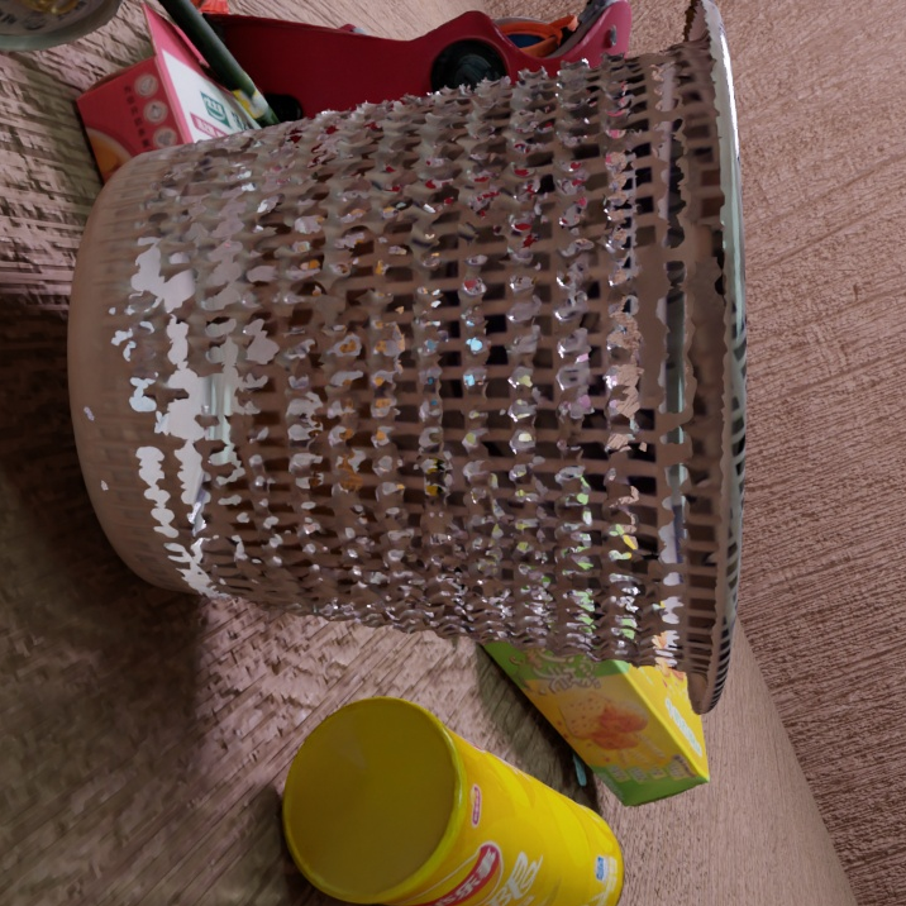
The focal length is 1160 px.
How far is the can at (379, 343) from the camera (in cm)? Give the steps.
Edges: (385, 195), (396, 519)
Physical size across the line of sight ≈ 14.5 cm
Apparent size = sqrt((396 - 385)^2 + (519 - 195)^2) = 324 px
Depth = focal length * physical size / apparent size = 1160 * 14.5 / 324 = 51.9 cm
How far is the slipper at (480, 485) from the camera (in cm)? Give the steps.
Edges: (481, 363), (489, 579)
Physical size across the line of sight ≈ 13.9 cm
Apparent size = sqrt((489 - 481)^2 + (579 - 363)^2) = 216 px
Depth = focal length * physical size / apparent size = 1160 * 13.9 / 216 = 74.6 cm
